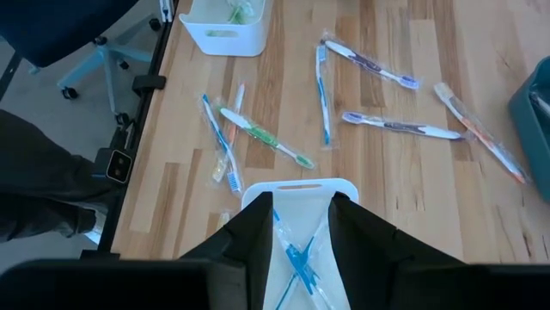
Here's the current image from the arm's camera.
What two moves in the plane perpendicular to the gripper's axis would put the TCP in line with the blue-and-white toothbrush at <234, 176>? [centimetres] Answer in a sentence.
The alignment correction needed for the blue-and-white toothbrush at <234, 176> in the gripper's frame is 7.2 centimetres left and 11.9 centimetres down.

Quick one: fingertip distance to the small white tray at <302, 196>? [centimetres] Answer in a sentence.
Right now, the small white tray at <302, 196> is 28.0 centimetres from the gripper tips.

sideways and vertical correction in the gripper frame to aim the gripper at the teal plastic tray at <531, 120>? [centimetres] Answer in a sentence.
The in-plane displacement from the gripper axis to the teal plastic tray at <531, 120> amounts to 33.4 centimetres right and 3.0 centimetres down.

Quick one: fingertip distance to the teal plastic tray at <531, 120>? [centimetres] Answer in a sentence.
Right now, the teal plastic tray at <531, 120> is 43.1 centimetres from the gripper tips.

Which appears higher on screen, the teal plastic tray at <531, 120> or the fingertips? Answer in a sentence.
The teal plastic tray at <531, 120> is higher in the photo.

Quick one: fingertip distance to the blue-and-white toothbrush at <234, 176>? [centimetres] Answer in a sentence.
Right now, the blue-and-white toothbrush at <234, 176> is 31.6 centimetres from the gripper tips.

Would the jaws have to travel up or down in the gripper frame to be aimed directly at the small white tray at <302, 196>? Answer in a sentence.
In the gripper frame, pointing straight at the small white tray at <302, 196> requires the gripper to move down.

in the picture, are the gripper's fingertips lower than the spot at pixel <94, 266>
No.

